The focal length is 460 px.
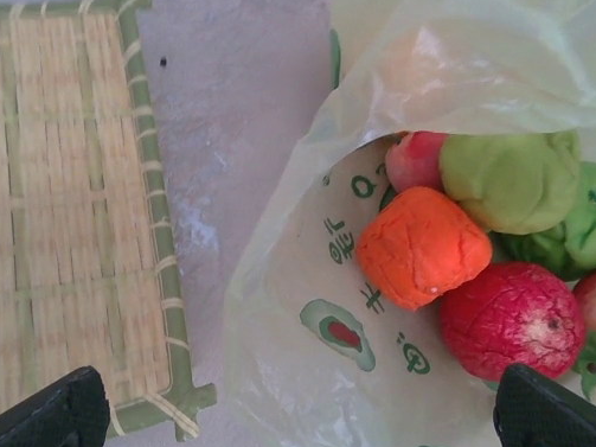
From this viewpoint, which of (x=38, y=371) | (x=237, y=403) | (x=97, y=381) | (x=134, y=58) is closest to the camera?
(x=97, y=381)

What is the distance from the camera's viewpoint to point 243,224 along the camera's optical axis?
0.242 meters

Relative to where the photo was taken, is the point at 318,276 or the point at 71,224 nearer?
the point at 71,224

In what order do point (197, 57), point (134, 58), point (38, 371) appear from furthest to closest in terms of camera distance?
point (197, 57), point (134, 58), point (38, 371)

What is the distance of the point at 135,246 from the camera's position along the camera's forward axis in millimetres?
210

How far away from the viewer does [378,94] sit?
0.118m

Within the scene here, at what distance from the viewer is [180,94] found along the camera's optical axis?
258 millimetres

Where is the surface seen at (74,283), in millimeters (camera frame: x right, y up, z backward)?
(-96, -26, -197)

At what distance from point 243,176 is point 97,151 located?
7.4 centimetres

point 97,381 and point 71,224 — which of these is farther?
point 71,224

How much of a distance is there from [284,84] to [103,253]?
0.491ft

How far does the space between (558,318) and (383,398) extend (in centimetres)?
9.1

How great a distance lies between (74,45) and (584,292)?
0.289m

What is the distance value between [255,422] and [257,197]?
0.371 ft

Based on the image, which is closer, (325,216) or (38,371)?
(38,371)

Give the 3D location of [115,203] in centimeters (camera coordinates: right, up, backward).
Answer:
(-8.5, 0.9, -21.5)

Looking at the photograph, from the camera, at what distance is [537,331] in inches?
8.25

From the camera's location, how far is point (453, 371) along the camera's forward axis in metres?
0.250

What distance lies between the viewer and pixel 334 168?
27.4cm

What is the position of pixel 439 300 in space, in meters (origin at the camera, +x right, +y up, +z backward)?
(0.079, -0.043, -0.260)

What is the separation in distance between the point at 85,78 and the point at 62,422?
193 mm

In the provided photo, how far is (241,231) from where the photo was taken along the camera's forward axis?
0.789 ft

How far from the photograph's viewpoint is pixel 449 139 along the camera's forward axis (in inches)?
9.26
